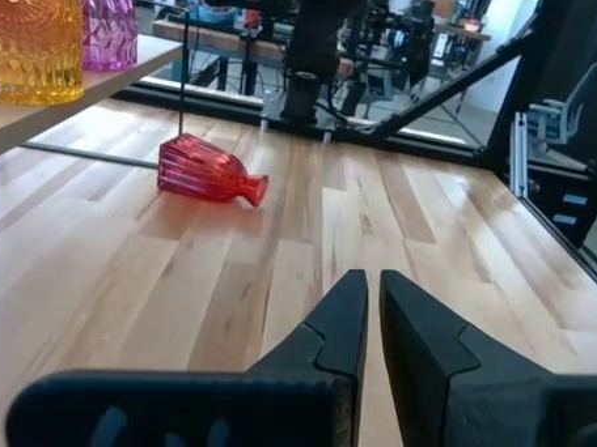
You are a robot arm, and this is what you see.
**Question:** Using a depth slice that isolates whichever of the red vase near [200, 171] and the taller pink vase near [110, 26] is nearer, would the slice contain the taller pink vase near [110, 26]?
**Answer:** yes

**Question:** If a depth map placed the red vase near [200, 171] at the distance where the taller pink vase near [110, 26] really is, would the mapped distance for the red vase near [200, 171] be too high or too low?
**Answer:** too low

